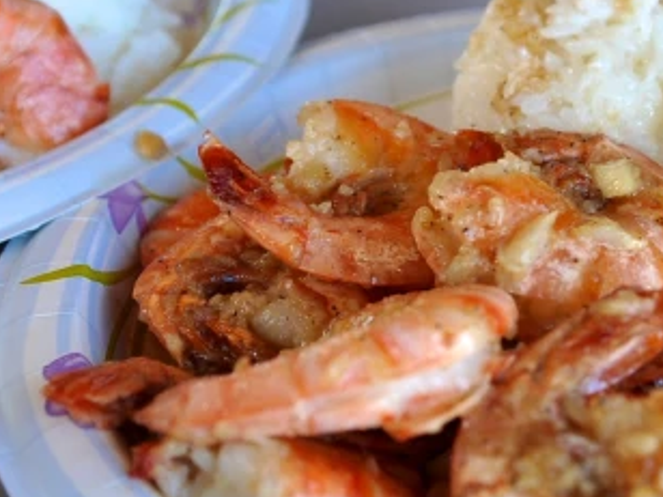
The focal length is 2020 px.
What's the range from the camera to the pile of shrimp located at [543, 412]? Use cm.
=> 31.6cm from the camera.
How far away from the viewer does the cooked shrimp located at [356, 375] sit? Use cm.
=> Roughly 31.3cm.
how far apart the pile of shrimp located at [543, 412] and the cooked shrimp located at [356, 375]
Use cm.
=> 3.0cm or so.
